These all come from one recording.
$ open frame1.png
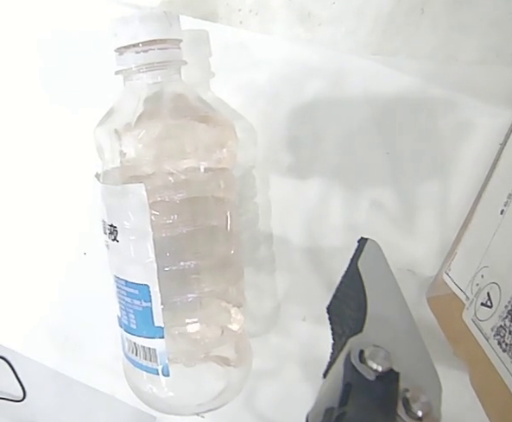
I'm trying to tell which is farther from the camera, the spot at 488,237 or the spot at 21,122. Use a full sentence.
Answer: Of the spot at 488,237 and the spot at 21,122, the more distant from the viewpoint is the spot at 21,122.
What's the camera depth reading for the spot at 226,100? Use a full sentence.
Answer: The distance from the camera to the spot at 226,100 is 20.7 cm.
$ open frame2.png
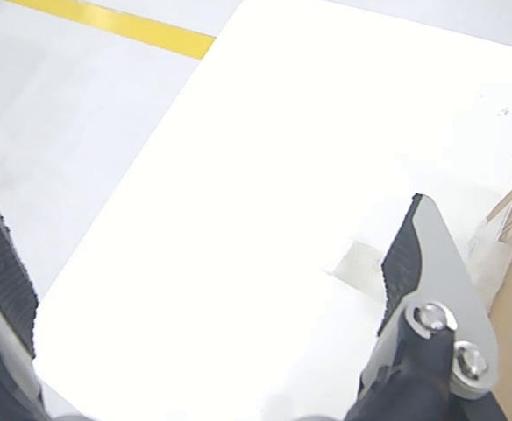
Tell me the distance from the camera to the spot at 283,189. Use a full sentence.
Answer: In this image, the depth of the spot at 283,189 is roughly 48.7 cm.
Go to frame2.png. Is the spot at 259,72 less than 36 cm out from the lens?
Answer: No
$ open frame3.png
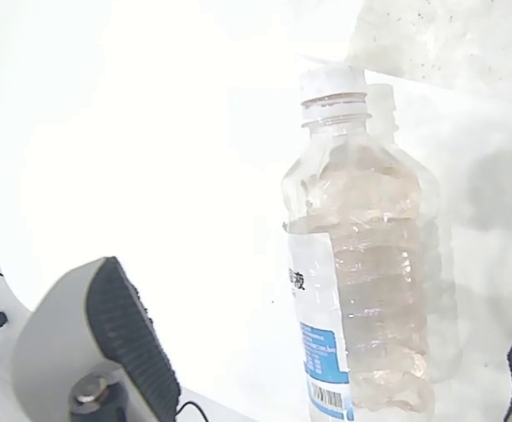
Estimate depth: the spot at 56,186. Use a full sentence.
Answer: Looking through the camera, the spot at 56,186 is about 33.5 cm away.
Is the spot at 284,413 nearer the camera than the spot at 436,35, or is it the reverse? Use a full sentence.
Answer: Looking at the spot at 284,413 and the spot at 436,35, the camera sits closer to the spot at 436,35.
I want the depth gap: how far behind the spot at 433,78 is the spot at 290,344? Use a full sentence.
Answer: The depth offset of the spot at 290,344 relative to the spot at 433,78 is 7.2 cm.
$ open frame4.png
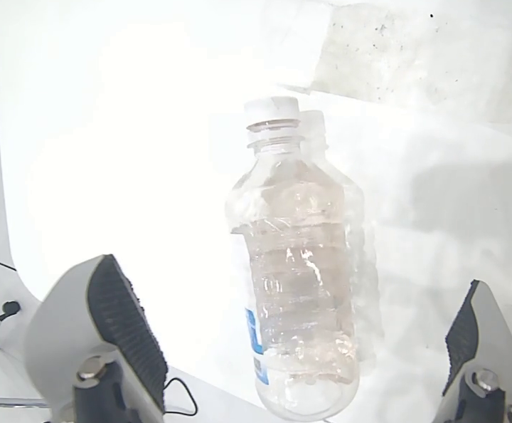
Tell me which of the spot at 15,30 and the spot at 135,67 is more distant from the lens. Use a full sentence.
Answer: Of the spot at 15,30 and the spot at 135,67, the more distant from the viewpoint is the spot at 15,30.
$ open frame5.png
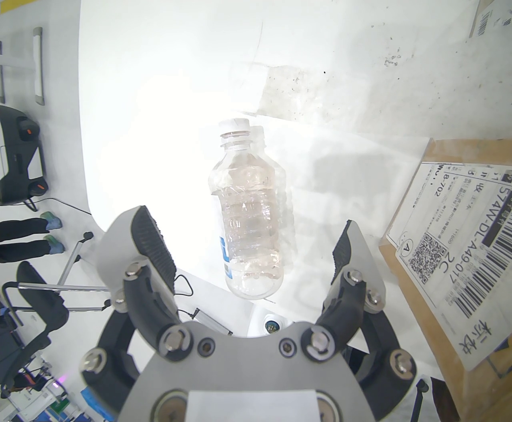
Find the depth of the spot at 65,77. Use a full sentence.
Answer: The spot at 65,77 is at a depth of 101.0 cm.
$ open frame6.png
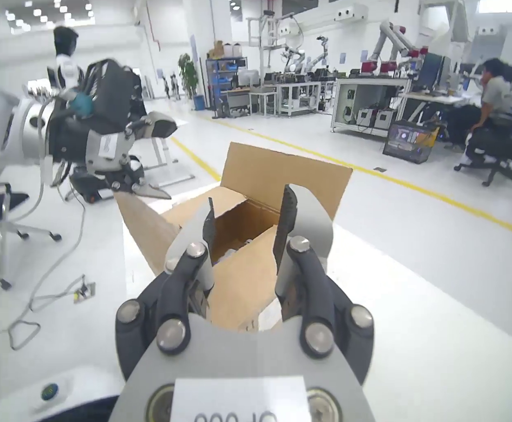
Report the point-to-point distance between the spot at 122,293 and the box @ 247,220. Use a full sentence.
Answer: From the spot at 122,293 to the box @ 247,220 it is 108.5 cm.
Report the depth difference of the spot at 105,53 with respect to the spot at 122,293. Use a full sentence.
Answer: Along the optical axis, the spot at 105,53 is offset behind the spot at 122,293 by 445.7 cm.
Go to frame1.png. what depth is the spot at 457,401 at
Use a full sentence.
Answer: The distance between the lens and the spot at 457,401 is 24.6 cm.
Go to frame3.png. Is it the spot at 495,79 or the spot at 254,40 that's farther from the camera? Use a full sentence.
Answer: Of the spot at 495,79 and the spot at 254,40, the more distant from the viewpoint is the spot at 254,40.
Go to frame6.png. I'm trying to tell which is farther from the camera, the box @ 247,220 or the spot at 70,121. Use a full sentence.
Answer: Seen from the camera, of the box @ 247,220 and the spot at 70,121 the further one is the box @ 247,220.
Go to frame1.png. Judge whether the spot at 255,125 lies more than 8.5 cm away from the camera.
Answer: Yes
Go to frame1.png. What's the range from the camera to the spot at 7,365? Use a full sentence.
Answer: In camera coordinates, the spot at 7,365 has a depth of 105.2 cm.
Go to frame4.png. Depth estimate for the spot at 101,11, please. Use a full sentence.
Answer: Measured from the camera, the spot at 101,11 is 26.9 cm away.
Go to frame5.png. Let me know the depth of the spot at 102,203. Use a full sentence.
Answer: The spot at 102,203 sits 33.3 cm from the camera.
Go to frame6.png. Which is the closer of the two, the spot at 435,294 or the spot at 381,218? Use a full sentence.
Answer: In the comparison between the spot at 435,294 and the spot at 381,218, the closer to the camera is the spot at 435,294.
